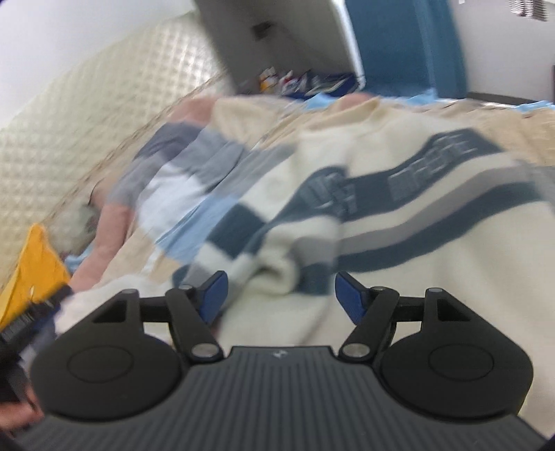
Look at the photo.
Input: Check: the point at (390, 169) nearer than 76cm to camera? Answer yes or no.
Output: Yes.
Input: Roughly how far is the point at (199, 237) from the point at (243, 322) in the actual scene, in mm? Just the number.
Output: 210
